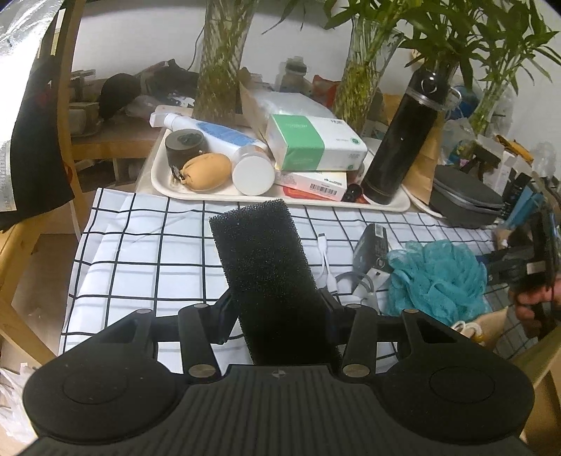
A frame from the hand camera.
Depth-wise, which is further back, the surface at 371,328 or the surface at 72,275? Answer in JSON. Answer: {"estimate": "surface at 72,275"}
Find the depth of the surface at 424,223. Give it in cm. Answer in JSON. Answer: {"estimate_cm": 41.8}
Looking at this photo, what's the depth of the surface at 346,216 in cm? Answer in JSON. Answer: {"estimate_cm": 37.2}
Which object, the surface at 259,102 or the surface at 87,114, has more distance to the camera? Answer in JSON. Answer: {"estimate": "surface at 87,114"}
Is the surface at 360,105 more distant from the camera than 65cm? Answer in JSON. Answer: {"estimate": false}
